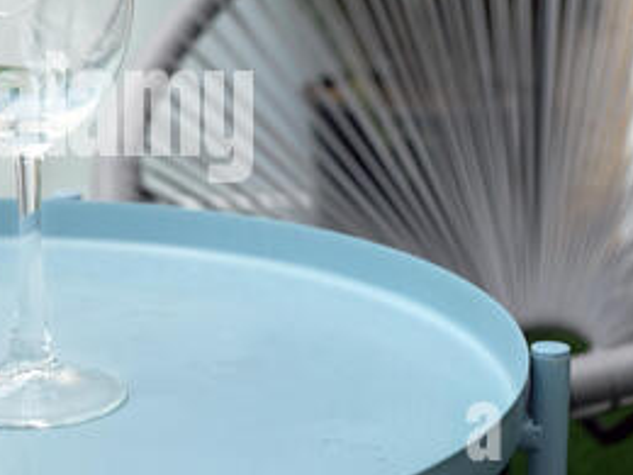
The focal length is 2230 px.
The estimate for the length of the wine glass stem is 8 cm.
